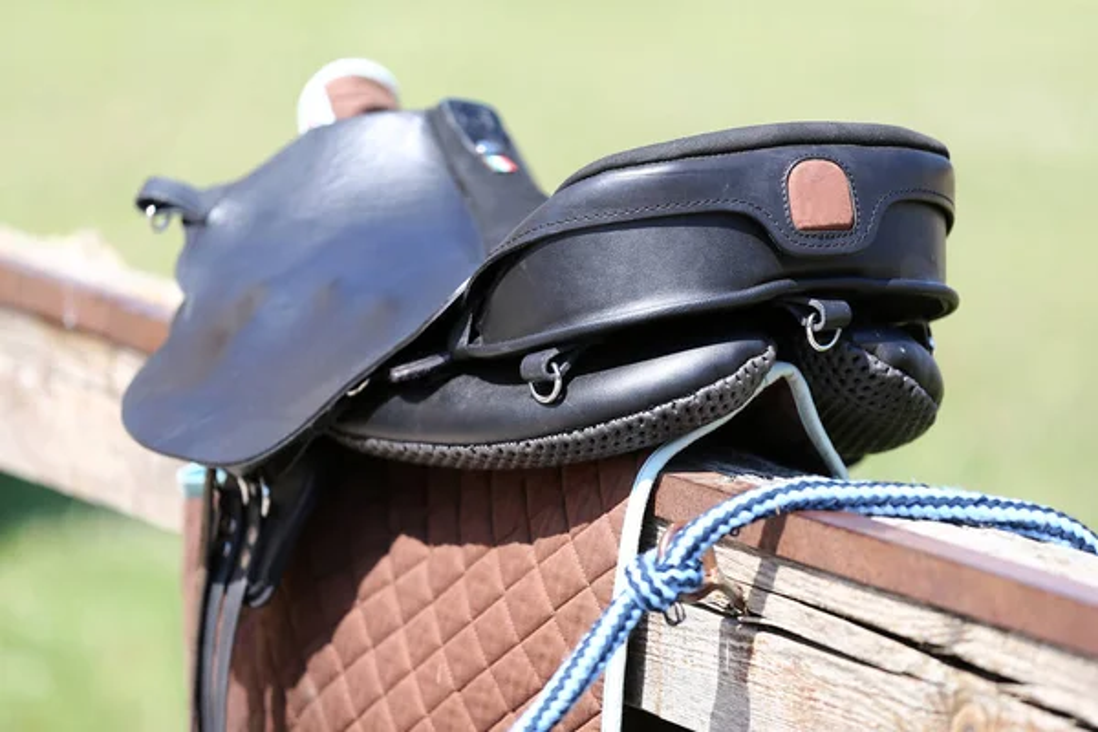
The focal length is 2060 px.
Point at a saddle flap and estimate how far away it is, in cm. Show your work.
Position in the image: (302, 288)
Opposite edges: (152, 449), (438, 145)
Size in pixels = sqrt((438 - 152)**2 + (449 - 145)**2) = 417 px
True size ~ 30.7 cm
Depth = focal length * true size / size in pixels = 2060 * 30.7 / 417 = 151.7 cm
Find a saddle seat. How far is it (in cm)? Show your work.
Position in the image: (687, 304)
Opposite edges: (335, 419), (950, 216)
Size in pixels = sqrt((950 - 335)**2 + (419 - 216)**2) = 648 px
True size ~ 37.7 cm
Depth = focal length * true size / size in pixels = 2060 * 37.7 / 648 = 119.8 cm
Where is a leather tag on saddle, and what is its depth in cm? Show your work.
Position in the image: (820, 196)
Opposite edges: (802, 161), (837, 229)
Size in pixels = sqrt((837 - 802)**2 + (229 - 161)**2) = 76 px
True size ~ 4.3 cm
Depth = focal length * true size / size in pixels = 2060 * 4.3 / 76 = 116.6 cm
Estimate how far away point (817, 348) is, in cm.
118.1
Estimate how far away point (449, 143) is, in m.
1.614
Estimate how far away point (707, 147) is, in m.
1.173
